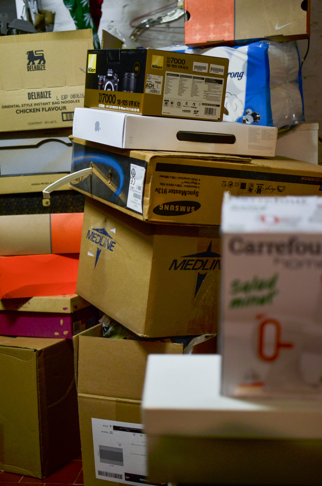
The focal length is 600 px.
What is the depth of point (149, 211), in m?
1.149
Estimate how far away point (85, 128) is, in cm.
135.8
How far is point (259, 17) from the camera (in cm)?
151.2
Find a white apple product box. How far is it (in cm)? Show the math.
Position in the image: (173, 134)
Opposite edges: (74, 124), (275, 143)
Apparent size = √((275 - 74)² + (143 - 124)²) = 202 px
True size ≈ 43.1 cm
Depth = focal length × true size / apparent size = 600 × 43.1 / 202 = 128.0 cm
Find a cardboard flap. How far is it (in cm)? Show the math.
Position in the image: (115, 364)
Opposite edges: (78, 371), (181, 353)
Apparent size = √((181 - 78)² + (371 - 353)²) = 105 px
True size ≈ 23.5 cm
Depth = focal length × true size / apparent size = 600 × 23.5 / 105 = 134.3 cm
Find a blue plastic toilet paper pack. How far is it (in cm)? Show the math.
Position in the image: (260, 82)
Opposite edges: (175, 45), (303, 113)
Apparent size = √((303 - 175)² + (113 - 45)²) = 145 px
True size ≈ 37.2 cm
Depth = focal length × true size / apparent size = 600 × 37.2 / 145 = 153.9 cm
